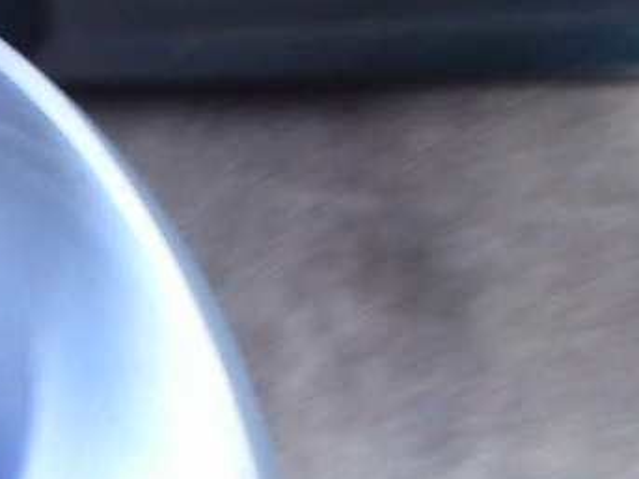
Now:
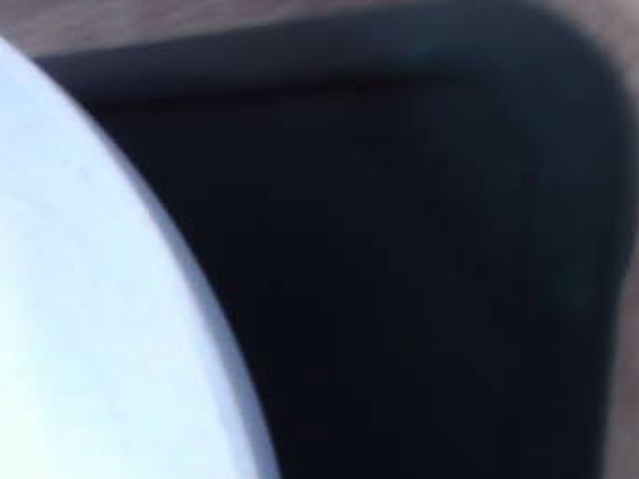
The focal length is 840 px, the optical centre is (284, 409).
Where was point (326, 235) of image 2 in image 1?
out of view
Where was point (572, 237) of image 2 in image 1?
out of view
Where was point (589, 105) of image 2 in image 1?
out of view
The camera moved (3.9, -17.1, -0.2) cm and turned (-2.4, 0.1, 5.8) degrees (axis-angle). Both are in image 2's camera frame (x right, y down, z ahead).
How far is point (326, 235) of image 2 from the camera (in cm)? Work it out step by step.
In image 1: out of view, so can't triangulate
Depth by eye ≈ 13.5 cm
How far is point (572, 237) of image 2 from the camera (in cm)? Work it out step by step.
In image 1: out of view, so can't triangulate
Depth by eye ≈ 11.3 cm
